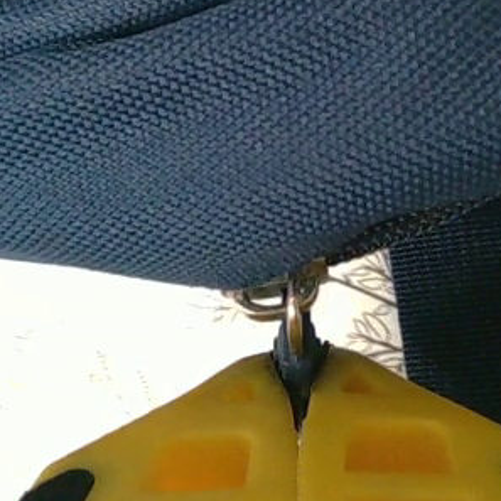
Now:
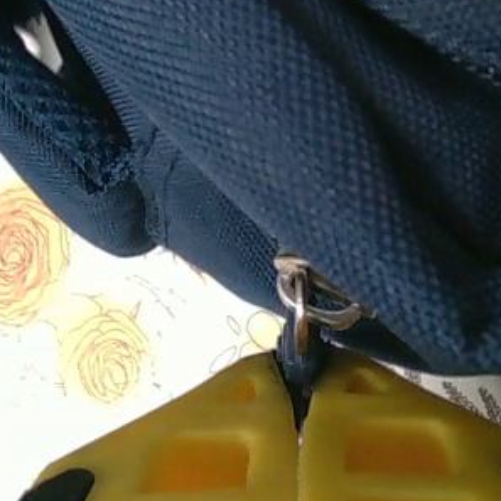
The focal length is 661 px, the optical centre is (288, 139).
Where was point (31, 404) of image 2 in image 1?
out of view
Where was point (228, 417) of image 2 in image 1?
on the gripper
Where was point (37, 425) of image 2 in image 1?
out of view
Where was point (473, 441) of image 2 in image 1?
on the gripper
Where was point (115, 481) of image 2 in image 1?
on the gripper
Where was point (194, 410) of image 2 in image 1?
on the gripper
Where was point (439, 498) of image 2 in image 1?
on the gripper
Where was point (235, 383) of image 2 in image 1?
on the gripper
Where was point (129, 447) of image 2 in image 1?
on the gripper
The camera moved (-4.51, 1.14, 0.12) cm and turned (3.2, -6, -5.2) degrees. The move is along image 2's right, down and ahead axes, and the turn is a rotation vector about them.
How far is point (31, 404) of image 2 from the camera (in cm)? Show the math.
Match in image 1: out of view, so can't triangulate
Depth ≈ 16.3 cm
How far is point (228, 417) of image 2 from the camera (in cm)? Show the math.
Match in image 1: it moves with the camera, so can't triangulate
Depth ≈ 7.3 cm
